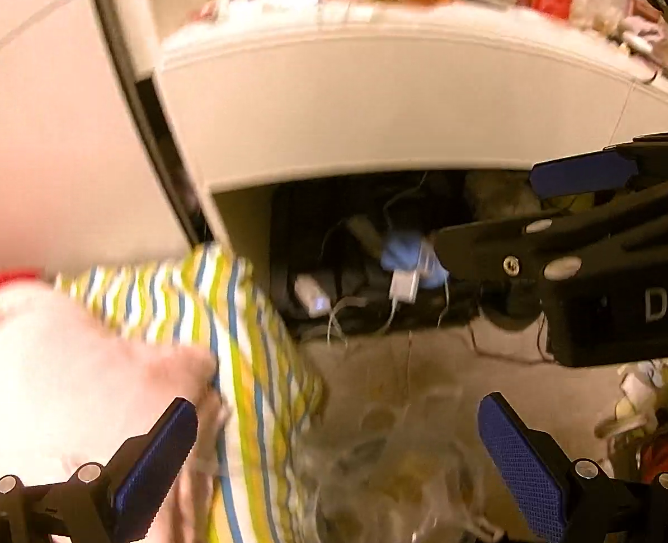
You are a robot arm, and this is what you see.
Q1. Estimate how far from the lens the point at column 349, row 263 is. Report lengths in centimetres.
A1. about 83 cm

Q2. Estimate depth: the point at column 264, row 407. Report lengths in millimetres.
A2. about 406 mm

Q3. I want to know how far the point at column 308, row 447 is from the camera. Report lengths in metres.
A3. about 0.45 m

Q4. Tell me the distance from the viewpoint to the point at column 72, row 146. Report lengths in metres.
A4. about 0.36 m

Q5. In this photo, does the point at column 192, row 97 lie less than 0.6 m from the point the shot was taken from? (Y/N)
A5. Y

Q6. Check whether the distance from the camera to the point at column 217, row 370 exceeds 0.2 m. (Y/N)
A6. Y

